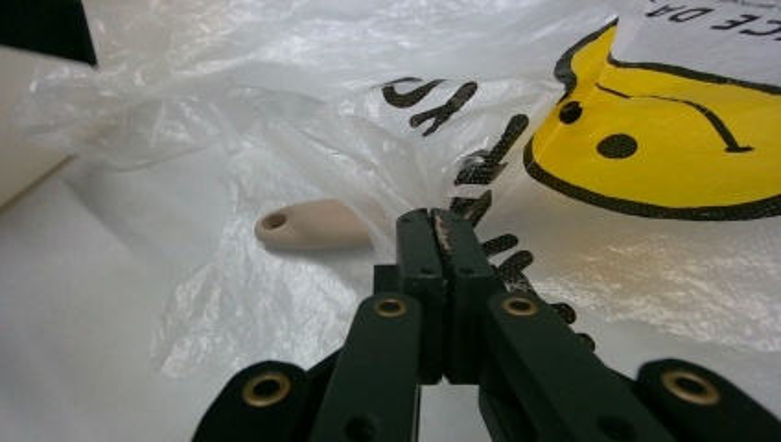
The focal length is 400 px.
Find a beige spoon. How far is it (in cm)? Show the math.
Location: (315, 225)
Opposite edges: (312, 201), (312, 247)
Size in pixels = 247 - 201 = 46 px
True size ≈ 2.0 cm
Distance = focal length · true size / size in pixels = 400 · 2.0 / 46 = 17.4 cm
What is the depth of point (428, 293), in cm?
7.8
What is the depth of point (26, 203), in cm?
23.4
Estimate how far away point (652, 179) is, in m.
0.161
